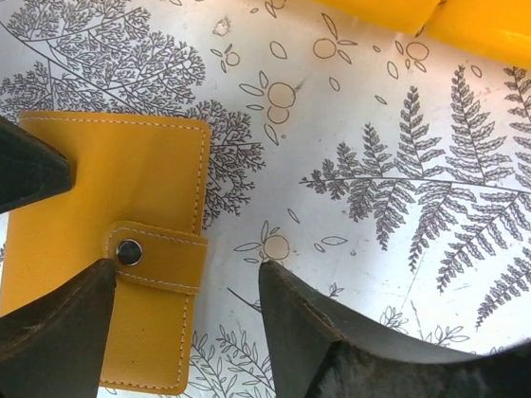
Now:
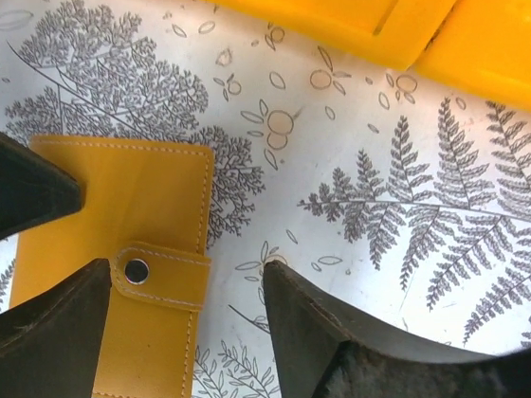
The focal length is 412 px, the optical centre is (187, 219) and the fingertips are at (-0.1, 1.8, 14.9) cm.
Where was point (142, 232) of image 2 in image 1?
[135, 212]
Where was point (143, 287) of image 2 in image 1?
[136, 269]
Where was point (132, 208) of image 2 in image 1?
[125, 186]
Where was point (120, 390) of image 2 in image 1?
[114, 376]
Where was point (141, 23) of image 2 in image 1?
out of view
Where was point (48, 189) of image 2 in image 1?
[35, 165]
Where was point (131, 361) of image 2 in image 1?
[124, 346]
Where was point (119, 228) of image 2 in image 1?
[111, 208]
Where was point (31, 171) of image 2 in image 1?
[16, 146]
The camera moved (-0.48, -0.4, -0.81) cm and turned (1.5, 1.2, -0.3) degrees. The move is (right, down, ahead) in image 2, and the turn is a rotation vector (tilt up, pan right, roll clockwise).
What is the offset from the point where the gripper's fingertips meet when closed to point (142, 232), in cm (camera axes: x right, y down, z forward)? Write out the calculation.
Same point in image 1: (135, 212)
Lens distortion: small
Corrected for the turn = (135, 212) rotated by (-1.5, -1.2, 0.3) degrees = (126, 222)
Parallax in x = 126 - 142 = -16 px
Pixels from centre = 126 - 187 = -61 px
Depth = (focal length * move right - pixels from centre * move ahead) / parallax = (412 * (-0.48) - (-61) * (-0.81)) / (-16) = (-197.76 - 49.41) / (-16) = -247.17 / (-16) = 15.4 cm
Right of the camera = (x - centre x) * depth / focal length = (142 - 187) * 15.4 / 412 = -1.7 cm
Down from the camera = (y - centre y) * depth / focal length = (232 - 219) * 15.4 / 412 = 0.5 cm
Offset = (right, down, depth) - fingertips = (-1.7, 0.5, 15.4) - (-0.1, 1.8, 14.9) = (-1.6, -1.3, 0.5) cm
Between the fingers? maybe
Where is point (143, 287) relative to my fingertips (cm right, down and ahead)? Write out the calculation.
Same point in image 1: (136, 269)
Lens distortion: small
Corrected for the turn = (136, 269) rotated by (-1.5, -1.2, 0.3) degrees = (127, 280)
Parallax in x = 127 - 143 = -16 px
Pixels from centre = 127 - 187 = -60 px
Depth = (focal length * move right - pixels from centre * move ahead) / parallax = (412 * (-0.48) - (-60) * (-0.81)) / (-16) = (-197.76 - 48.6) / (-16) = -246.36 / (-16) = 15.4 cm
Right of the camera = (x - centre x) * depth / focal length = (143 - 187) * 15.4 / 412 = -1.6 cm
Down from the camera = (y - centre y) * depth / focal length = (287 - 219) * 15.4 / 412 = 2.5 cm
Offset = (right, down, depth) - fingertips = (-1.6, 2.5, 15.4) - (-0.1, 1.8, 14.9) = (-1.5, 0.7, 0.5) cm
Between the fingers? yes
